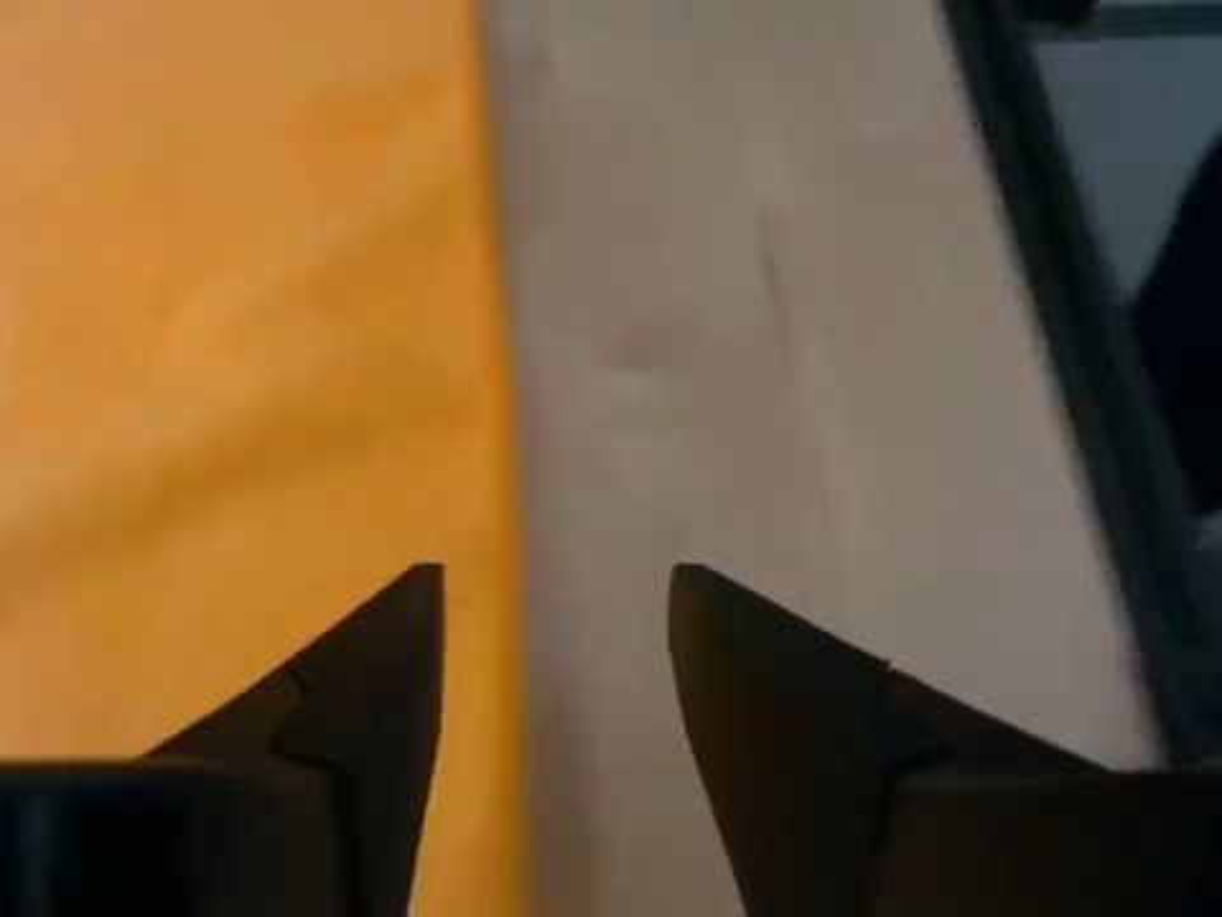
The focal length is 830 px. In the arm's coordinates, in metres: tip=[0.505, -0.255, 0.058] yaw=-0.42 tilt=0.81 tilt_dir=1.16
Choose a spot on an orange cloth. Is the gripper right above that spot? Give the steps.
Orange cloth: at (95, 403)
Going straight down, the gripper lands at: (552, 694)
Offset right in the image ≈ -0.102 m
Offset up in the image ≈ 0.064 m
Image right, in the arm's axes = (cos(yaw), sin(yaw)) = (cos(-0.42), sin(-0.42)) = (0.913, -0.408)
Image up, in the arm's axes = (-sin(yaw), cos(yaw)) = (0.408, 0.913)
Move = offset right × image right + offset up × image up = -0.102 × (0.913, -0.408) + 0.064 × (0.408, 0.913) = (-0.067, 0.100) m
New position = tip + move = (0.505, -0.255) + (-0.067, 0.100) = (0.438, -0.155) m
Length of the move = √((-0.067)² + 0.100²) = 0.120 m
Lined up (within 0.02 m)? 0.120 ≥ 0.02, so no
